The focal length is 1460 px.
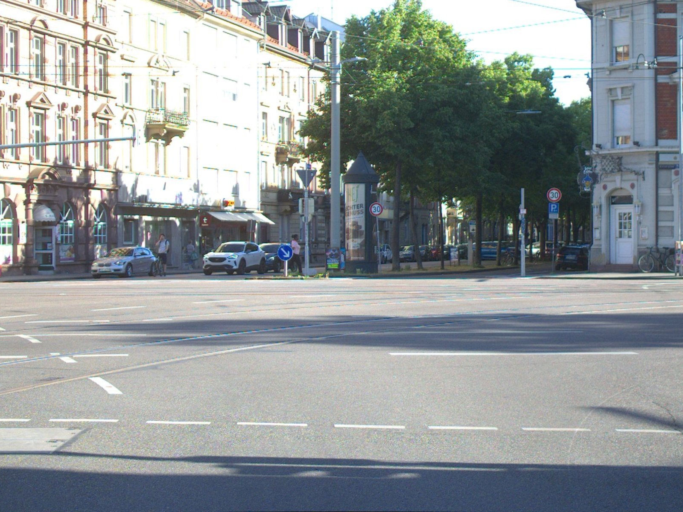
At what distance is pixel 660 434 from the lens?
35.7 ft

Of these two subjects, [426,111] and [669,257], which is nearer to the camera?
[669,257]

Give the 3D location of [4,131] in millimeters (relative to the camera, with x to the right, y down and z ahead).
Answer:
(-14856, -5462, 64338)

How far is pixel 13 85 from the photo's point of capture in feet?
214

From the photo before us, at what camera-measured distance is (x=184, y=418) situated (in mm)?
11206

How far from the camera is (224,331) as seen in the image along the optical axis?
2031 centimetres

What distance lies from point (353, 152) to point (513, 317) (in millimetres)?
46614

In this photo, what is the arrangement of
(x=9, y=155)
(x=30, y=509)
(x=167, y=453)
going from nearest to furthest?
1. (x=30, y=509)
2. (x=167, y=453)
3. (x=9, y=155)

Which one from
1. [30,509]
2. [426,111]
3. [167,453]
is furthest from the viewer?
[426,111]

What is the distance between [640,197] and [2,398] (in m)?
48.9

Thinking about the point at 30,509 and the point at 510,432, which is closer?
the point at 30,509

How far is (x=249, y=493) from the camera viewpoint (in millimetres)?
8248

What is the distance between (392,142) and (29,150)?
54.8 ft

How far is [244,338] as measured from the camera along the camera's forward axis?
62.2 feet

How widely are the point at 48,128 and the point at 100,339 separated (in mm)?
51663

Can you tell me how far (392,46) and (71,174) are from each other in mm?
16415

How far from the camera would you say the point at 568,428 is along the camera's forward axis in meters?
11.1

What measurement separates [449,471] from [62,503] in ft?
8.15

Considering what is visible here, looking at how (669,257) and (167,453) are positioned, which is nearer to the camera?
(167,453)

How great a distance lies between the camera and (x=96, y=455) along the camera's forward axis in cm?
933

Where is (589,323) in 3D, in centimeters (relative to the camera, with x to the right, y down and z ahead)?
(380, 102, 2244)

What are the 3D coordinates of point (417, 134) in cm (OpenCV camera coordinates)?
(355, -568, 6856)

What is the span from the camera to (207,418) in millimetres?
11134
